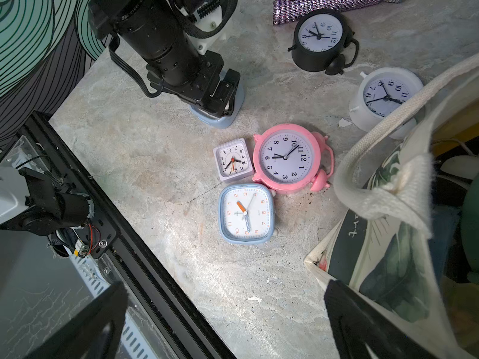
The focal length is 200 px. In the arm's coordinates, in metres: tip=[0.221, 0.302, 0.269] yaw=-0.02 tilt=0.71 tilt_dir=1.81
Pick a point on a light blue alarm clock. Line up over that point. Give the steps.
Light blue alarm clock: at (246, 199)
Spot straight below the gripper: (257, 244)
Error right in the image ≈ -0.014 m
Error up in the image ≈ 0.070 m
Image right, in the arm's axes = (cos(yaw), sin(yaw)) = (cos(-0.02), sin(-0.02)) = (1.000, -0.020)
Image up, in the arm's axes = (-sin(yaw), cos(yaw)) = (0.020, 1.000)
Move = error right × image right + error up × image up = -0.014 × (1.000, -0.020) + 0.070 × (0.020, 1.000) = (-0.013, 0.070) m
Target = tip + move = (0.221, 0.302) + (-0.013, 0.070) = (0.208, 0.372) m
Distance to move = √((-0.013)² + 0.070²) = 0.071 m
Already lined up (within 0.02 m)? 0.071 ≥ 0.02, so no
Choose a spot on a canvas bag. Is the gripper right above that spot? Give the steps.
Canvas bag: at (398, 199)
Spot straight below the gripper: (257, 244)
Error right in the image ≈ 0.085 m
Error up in the image ≈ 0.042 m
Image right, in the arm's axes = (cos(yaw), sin(yaw)) = (cos(-0.02), sin(-0.02)) = (1.000, -0.020)
Image up, in the arm's axes = (-sin(yaw), cos(yaw)) = (0.020, 1.000)
Move = error right × image right + error up × image up = 0.085 × (1.000, -0.020) + 0.042 × (0.020, 1.000) = (0.086, 0.040) m
Target = tip + move = (0.221, 0.302) + (0.086, 0.040) = (0.307, 0.342) m
Distance to move = √(0.086² + 0.040²) = 0.095 m
Lined up (within 0.02 m)? 0.095 ≥ 0.02, so no
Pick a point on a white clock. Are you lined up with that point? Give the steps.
White clock: at (390, 85)
Spot straight below the gripper: (257, 244)
Error right in the image ≈ 0.212 m
Error up in the image ≈ 0.230 m
Image right, in the arm's axes = (cos(yaw), sin(yaw)) = (cos(-0.02), sin(-0.02)) = (1.000, -0.020)
Image up, in the arm's axes = (-sin(yaw), cos(yaw)) = (0.020, 1.000)
Move = error right × image right + error up × image up = 0.212 × (1.000, -0.020) + 0.230 × (0.020, 1.000) = (0.217, 0.226) m
Target = tip + move = (0.221, 0.302) + (0.217, 0.226) = (0.438, 0.528) m
Distance to move = √(0.217² + 0.226²) = 0.313 m
Lined up (within 0.02 m)? 0.313 ≥ 0.02, so no
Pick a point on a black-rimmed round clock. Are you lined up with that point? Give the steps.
Black-rimmed round clock: at (322, 34)
Spot straight below the gripper: (257, 244)
Error right in the image ≈ 0.124 m
Error up in the image ≈ 0.336 m
Image right, in the arm's axes = (cos(yaw), sin(yaw)) = (cos(-0.02), sin(-0.02)) = (1.000, -0.020)
Image up, in the arm's axes = (-sin(yaw), cos(yaw)) = (0.020, 1.000)
Move = error right × image right + error up × image up = 0.124 × (1.000, -0.020) + 0.336 × (0.020, 1.000) = (0.131, 0.334) m
Target = tip + move = (0.221, 0.302) + (0.131, 0.334) = (0.352, 0.636) m
Distance to move = √(0.131² + 0.334²) = 0.359 m
Lined up (within 0.02 m)? 0.359 ≥ 0.02, so no
